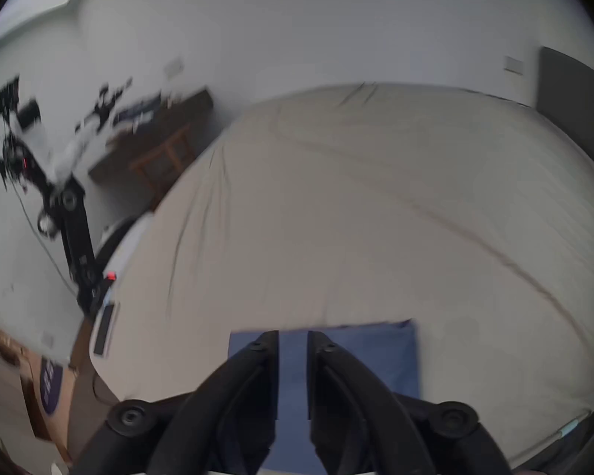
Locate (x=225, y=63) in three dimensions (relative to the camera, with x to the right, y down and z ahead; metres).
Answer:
(-0.427, -1.065, 0.944)

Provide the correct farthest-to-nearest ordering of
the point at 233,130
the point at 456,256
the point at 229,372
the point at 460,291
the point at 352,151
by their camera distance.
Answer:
the point at 233,130, the point at 352,151, the point at 456,256, the point at 460,291, the point at 229,372

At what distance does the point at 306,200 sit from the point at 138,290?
17.49 inches

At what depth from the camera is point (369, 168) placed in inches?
17.70

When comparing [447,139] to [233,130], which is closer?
[447,139]

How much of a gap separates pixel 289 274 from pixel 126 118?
1354 mm

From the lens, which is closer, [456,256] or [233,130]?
[456,256]

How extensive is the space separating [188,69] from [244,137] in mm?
870

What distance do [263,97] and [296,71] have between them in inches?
10.56

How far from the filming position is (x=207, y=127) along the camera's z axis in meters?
1.321

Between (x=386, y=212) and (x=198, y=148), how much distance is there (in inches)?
60.47

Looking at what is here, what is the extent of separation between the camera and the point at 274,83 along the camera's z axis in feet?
3.416

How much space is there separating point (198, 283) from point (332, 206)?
294mm

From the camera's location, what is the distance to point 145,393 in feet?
0.782

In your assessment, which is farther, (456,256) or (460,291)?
(456,256)

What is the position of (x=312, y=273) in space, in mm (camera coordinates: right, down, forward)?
(24, 56, 321)

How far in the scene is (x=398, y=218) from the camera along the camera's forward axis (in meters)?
0.344

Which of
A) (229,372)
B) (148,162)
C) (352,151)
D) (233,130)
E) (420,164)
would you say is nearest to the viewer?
(229,372)

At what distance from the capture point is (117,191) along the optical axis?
4.199 feet

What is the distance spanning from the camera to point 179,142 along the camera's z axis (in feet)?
3.710

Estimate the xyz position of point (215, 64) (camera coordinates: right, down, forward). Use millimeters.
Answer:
(-491, -1072, 952)

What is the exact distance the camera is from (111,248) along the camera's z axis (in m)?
0.909

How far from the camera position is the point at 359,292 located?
282mm
